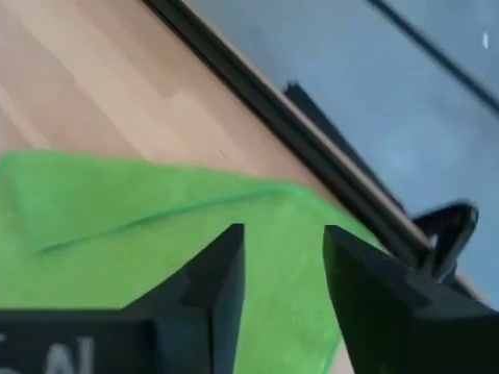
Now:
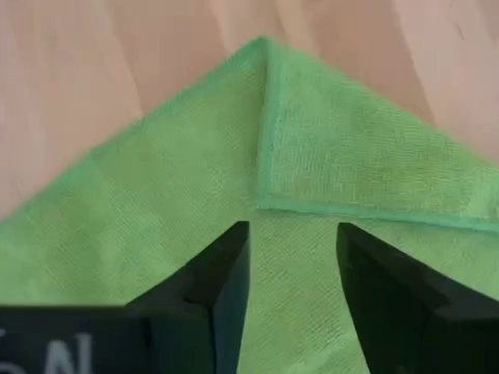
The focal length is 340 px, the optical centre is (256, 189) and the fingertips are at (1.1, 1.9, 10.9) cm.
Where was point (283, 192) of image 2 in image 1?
[49, 235]
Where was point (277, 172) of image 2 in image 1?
[42, 225]
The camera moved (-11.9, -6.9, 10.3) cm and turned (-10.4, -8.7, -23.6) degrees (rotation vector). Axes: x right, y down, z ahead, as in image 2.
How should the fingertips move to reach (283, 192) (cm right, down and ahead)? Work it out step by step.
Match in image 1: (49, 235)
Lens distortion: small
Corrected for the turn = (49, 235) rotated by (10.4, 8.7, 23.6) degrees = (122, 102)
Disparity in x = 122 − 283 = -161 px
Pixels from centre = 122 − 256 = -134 px
Depth = (focal length × move right − pixels from centre × move ahead) ÷ disparity = (340 × (-11.9) − (-134) × 10.3) ÷ (-161) = (-4046 − (-1380.2)) ÷ (-161) = -2665.8 ÷ (-161) = 16.6 cm
Right of the camera = (x − centre x) × depth ÷ focal length = (283 − 256) × 16.6 ÷ 340 = 1.3 cm
Down from the camera = (y − centre y) × depth ÷ focal length = (192 − 189) × 16.6 ÷ 340 = 0.1 cm
Offset = (right, down, depth) − fingertips = (1.3, 0.1, 16.6) − (1.1, 1.9, 10.9) = (0.2, -1.8, 5.7) cm
Would closing now pinch that exact spot? no
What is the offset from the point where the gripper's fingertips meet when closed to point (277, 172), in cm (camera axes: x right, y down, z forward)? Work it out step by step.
Match in image 1: (42, 225)
Lens distortion: small
Corrected for the turn = (42, 225) rotated by (10.4, 8.7, 23.6) degrees = (119, 91)
Disparity in x = 119 − 277 = -158 px
Pixels from centre = 119 − 256 = -137 px
Depth = (focal length × move right − pixels from centre × move ahead) ÷ disparity = (340 × (-11.9) − (-137) × 10.3) ÷ (-158) = (-4046 − (-1411.1)) ÷ (-158) = -2634.9 ÷ (-158) = 16.7 cm
Right of the camera = (x − centre x) × depth ÷ focal length = (277 − 256) × 16.7 ÷ 340 = 1.0 cm
Down from the camera = (y − centre y) × depth ÷ focal length = (172 − 189) × 16.7 ÷ 340 = -0.8 cm
Offset = (right, down, depth) − fingertips = (1.0, -0.8, 16.7) − (1.1, 1.9, 10.9) = (-0.1, -2.7, 5.8) cm
Would closing now pinch that exact spot? no
